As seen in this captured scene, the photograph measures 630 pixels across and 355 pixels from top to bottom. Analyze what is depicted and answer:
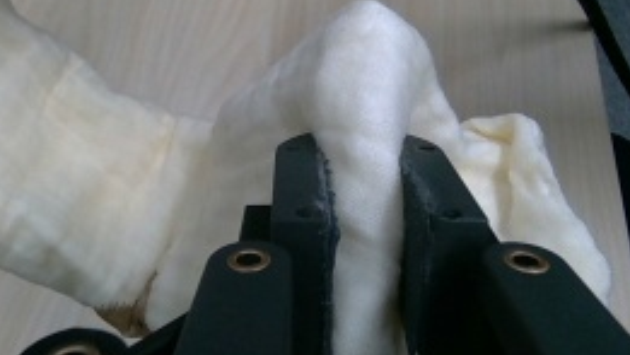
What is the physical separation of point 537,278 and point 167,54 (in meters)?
0.325

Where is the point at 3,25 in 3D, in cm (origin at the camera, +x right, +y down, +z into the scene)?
(-9.2, -4.5, 15.1)

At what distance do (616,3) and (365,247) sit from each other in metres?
1.353

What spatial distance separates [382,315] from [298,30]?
0.990 ft

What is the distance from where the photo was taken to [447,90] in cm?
34.1

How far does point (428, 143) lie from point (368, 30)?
0.031 metres

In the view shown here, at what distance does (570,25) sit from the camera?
14.61 inches

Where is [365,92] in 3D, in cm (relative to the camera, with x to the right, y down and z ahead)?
(1.0, -1.7, 10.5)

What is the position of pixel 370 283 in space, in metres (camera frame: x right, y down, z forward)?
(0.009, 0.018, 0.090)

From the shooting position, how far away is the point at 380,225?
3.64 inches

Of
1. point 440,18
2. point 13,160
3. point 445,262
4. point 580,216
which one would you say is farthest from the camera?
point 440,18

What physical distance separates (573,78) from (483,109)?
0.232 ft

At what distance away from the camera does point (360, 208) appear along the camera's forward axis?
0.094 m

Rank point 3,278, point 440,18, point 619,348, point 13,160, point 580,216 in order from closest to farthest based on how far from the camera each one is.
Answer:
point 619,348, point 13,160, point 3,278, point 580,216, point 440,18

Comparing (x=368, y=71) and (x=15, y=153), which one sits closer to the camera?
(x=368, y=71)

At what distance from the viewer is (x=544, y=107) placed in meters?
0.338

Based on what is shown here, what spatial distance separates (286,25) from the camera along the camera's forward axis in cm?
36.5

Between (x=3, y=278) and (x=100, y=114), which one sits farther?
(x=3, y=278)

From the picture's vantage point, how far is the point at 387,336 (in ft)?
0.292

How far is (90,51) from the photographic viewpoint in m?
0.350

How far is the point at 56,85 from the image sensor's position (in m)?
0.158

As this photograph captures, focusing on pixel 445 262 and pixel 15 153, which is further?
pixel 15 153
